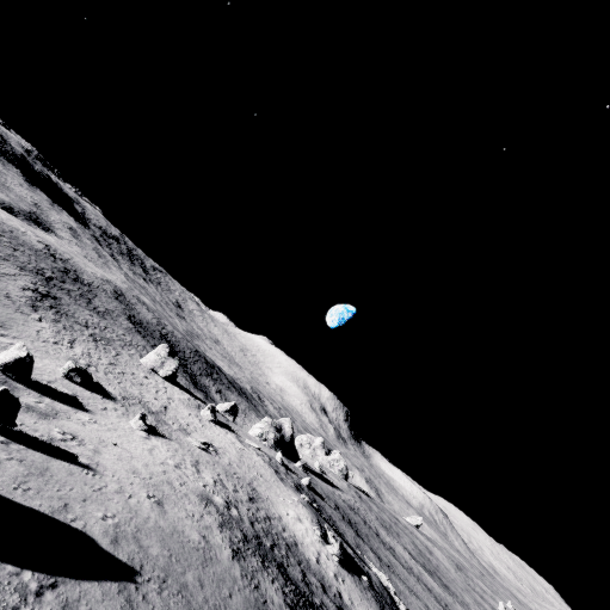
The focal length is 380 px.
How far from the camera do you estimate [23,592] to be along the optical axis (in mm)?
7888

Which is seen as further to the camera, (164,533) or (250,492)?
(250,492)

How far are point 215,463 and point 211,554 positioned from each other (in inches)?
709

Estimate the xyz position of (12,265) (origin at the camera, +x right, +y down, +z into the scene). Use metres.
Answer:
(-41.76, -5.39, 52.44)

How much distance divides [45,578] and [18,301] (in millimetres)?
45816

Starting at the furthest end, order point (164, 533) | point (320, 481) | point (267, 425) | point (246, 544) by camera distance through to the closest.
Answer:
point (320, 481) > point (267, 425) > point (246, 544) > point (164, 533)

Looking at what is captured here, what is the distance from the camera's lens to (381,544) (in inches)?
2583

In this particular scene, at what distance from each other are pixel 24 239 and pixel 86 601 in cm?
7678

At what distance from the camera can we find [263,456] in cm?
5090

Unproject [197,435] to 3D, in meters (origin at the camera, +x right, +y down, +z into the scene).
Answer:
(-11.87, 14.40, 40.33)

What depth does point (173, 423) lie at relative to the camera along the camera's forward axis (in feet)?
129

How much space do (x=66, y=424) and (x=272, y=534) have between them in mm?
15336

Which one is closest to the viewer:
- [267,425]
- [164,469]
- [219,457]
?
[164,469]

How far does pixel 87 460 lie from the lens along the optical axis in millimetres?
16720

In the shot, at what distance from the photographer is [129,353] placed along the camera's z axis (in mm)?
59217

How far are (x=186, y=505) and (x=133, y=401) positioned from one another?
70.4ft

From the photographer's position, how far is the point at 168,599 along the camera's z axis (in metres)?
11.0

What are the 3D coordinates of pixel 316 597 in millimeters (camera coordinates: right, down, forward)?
(634, 16996, 21143)

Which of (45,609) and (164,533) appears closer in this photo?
(45,609)

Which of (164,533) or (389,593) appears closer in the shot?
(164,533)

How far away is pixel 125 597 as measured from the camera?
9.92 metres

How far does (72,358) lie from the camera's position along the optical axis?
40.3 metres

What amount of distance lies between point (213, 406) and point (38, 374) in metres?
28.2
